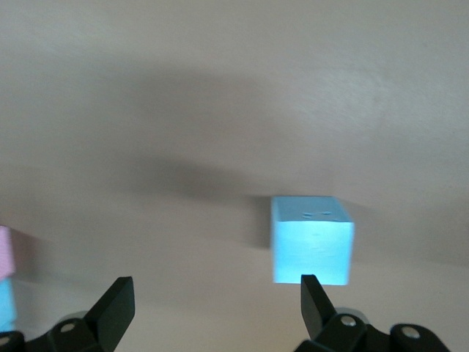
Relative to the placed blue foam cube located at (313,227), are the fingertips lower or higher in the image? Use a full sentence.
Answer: In the image, the fingertips appear lower than the placed blue foam cube located at (313,227).
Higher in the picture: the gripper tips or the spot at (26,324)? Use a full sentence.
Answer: In the picture, the gripper tips appear higher than the spot at (26,324).
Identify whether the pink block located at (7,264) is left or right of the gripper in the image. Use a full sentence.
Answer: Horizontally, the pink block located at (7,264) is offset from the gripper to the left.
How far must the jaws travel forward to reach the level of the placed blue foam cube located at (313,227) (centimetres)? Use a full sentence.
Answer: Counting only the direction the gripper points, the placed blue foam cube located at (313,227) is ahead of the jaw tips by 6.8 centimetres.
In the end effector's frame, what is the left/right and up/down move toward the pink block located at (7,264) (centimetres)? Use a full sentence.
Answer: Aligning the claw with the pink block located at (7,264) in the tool frame takes 25.2 centimetres left and 5.9 centimetres down.
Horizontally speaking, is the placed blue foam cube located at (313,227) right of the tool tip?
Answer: Yes.
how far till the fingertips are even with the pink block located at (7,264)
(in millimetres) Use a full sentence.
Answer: Moving straight along its axis, the tool tip reaches the level of the pink block located at (7,264) after 158 millimetres.
